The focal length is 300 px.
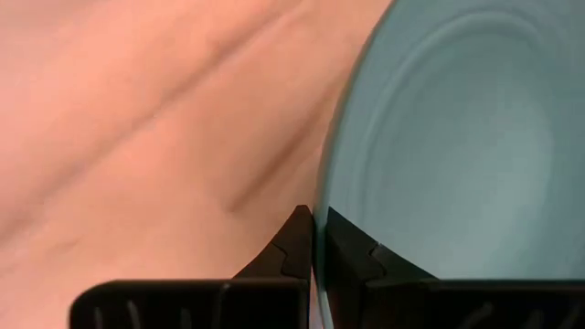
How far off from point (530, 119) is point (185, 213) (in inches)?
8.24

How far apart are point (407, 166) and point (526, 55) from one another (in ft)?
0.293

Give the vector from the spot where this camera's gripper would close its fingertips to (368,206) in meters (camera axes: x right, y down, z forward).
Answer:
(0.024, 0.000, 0.026)

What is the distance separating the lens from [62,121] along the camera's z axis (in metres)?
0.151

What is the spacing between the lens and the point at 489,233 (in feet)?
0.556

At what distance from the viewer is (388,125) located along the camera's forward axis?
13.4cm

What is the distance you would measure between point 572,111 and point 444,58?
0.099m

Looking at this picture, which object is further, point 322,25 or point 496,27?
point 322,25

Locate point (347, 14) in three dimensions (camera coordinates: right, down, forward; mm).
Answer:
(52, -142, 275)

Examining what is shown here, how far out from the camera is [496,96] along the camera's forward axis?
15.5 cm

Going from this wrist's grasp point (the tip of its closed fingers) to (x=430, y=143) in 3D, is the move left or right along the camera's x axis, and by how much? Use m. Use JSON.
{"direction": "right", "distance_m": 0.058}

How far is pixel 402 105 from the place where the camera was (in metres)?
0.135

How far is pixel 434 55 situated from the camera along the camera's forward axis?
0.441 feet

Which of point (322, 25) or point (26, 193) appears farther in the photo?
point (322, 25)

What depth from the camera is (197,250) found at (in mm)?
185

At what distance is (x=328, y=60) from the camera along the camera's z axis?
0.842 feet

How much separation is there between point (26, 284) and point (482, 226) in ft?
0.777

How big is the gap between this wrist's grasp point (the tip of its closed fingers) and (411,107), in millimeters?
70

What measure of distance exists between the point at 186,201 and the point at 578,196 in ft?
0.791

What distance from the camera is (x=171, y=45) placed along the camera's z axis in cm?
18.4

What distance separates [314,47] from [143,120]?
151mm

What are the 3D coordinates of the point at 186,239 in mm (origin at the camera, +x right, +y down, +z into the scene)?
(-65, 45, 181)

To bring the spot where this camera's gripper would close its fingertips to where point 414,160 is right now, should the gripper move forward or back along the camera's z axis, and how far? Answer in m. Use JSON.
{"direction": "forward", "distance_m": 0.035}

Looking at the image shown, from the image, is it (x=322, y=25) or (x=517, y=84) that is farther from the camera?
(x=322, y=25)

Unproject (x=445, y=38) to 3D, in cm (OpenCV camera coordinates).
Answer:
(7.0, -5.8, 13.4)
